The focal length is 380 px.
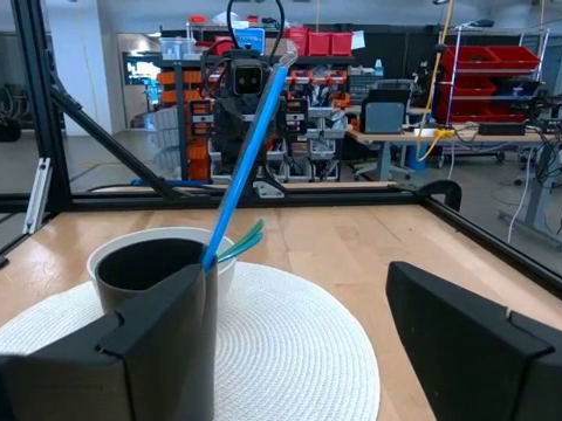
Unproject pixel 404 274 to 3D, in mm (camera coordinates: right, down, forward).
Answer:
(31, 16, 98)

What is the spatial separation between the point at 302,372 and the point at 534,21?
5.802 meters

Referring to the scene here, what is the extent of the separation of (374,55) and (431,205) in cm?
414.4

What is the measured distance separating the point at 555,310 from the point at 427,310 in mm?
443

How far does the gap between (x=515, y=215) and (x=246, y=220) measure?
2.891 metres

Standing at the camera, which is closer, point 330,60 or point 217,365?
point 217,365

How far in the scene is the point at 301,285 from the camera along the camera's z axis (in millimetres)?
465

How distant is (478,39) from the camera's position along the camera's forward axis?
4.630 metres

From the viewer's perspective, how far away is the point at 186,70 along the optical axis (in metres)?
2.700

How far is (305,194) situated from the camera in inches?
31.19

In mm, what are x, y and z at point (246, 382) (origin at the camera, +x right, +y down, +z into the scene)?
(-29, 145, 314)

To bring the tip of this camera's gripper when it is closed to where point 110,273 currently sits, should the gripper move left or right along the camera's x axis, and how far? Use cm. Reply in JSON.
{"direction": "left", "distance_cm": 11.4}

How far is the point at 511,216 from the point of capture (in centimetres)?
304.9

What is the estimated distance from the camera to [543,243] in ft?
8.788

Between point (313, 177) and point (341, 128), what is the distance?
340 mm

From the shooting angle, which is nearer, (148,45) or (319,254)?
(319,254)

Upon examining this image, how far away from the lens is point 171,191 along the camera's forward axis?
73.6cm

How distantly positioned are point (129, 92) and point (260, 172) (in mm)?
4662

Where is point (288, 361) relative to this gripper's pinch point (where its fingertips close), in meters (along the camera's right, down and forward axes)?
(0.003, 0.117, 0.229)

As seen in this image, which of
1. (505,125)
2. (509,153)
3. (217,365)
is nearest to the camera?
(217,365)

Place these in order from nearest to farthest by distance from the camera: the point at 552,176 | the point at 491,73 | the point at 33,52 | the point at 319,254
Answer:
the point at 319,254, the point at 33,52, the point at 552,176, the point at 491,73

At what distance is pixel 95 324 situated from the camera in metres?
0.066

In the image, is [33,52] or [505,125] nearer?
[33,52]

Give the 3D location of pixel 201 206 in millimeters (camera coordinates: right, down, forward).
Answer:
(-158, -8, 743)

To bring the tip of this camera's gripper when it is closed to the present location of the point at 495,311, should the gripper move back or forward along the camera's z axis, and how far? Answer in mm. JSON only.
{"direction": "back", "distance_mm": 34}

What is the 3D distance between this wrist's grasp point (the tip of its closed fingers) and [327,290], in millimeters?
364

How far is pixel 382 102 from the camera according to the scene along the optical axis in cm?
231.2
